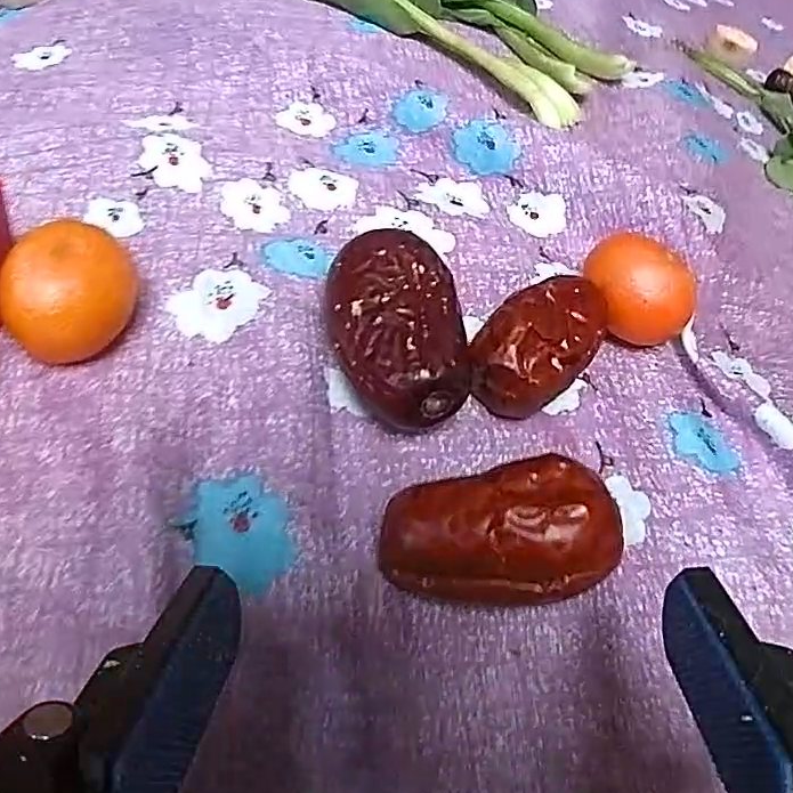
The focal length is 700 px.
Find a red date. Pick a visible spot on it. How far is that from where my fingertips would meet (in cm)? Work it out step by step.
Where the fingertips would meet: pixel (451, 571), depth ≈ 13.1 cm
Red date: pixel (502, 531), depth ≈ 13.1 cm
Ahead = object depth - fingertip depth = 13.1 - 13.1 = 0.0 cm
Right of the fingertips ≈ 1.0 cm
Down from the fingertips ≈ -0.8 cm
Total distance = sqrt(ahead^2 + right^2 + down^2) = sqrt(0.0^2 + 1.0^2 + (-0.8)^2) = 1.3 cm
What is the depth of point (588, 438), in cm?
17.6
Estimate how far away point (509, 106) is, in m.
0.268
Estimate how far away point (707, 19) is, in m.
0.413
